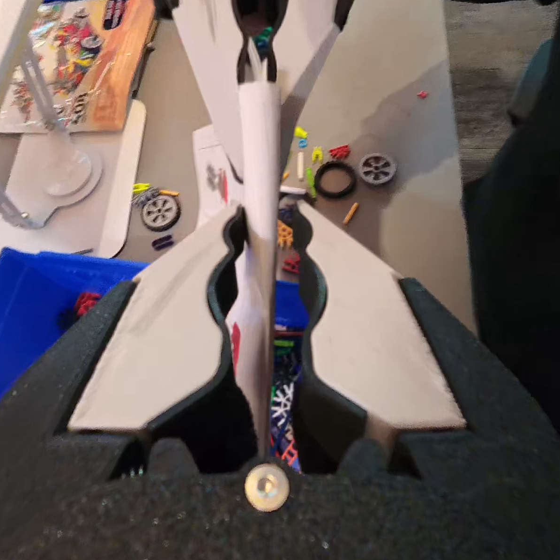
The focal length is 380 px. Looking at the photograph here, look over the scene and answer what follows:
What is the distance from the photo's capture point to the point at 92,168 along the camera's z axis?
439 mm

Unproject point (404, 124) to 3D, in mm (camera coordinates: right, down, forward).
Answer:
(141, -179, 416)

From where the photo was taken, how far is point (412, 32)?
450mm

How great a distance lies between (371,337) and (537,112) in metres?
0.252

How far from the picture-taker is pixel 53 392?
6.9 cm

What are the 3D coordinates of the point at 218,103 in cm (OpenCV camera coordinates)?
(-2.3, -6.6, 13.4)

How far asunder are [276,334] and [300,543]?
0.308 meters

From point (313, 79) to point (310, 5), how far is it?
25mm

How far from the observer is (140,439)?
0.211ft

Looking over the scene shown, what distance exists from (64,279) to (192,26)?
0.988 feet

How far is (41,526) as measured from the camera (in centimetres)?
5.0

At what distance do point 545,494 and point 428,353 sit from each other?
27 mm

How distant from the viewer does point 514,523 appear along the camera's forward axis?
5.5 cm

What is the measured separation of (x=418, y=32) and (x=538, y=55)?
1.776 ft

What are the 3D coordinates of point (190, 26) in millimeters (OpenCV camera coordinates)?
(-31, -90, 124)

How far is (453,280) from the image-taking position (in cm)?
36.3

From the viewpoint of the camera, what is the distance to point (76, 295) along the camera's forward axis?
1.287 ft

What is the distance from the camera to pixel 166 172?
1.430ft
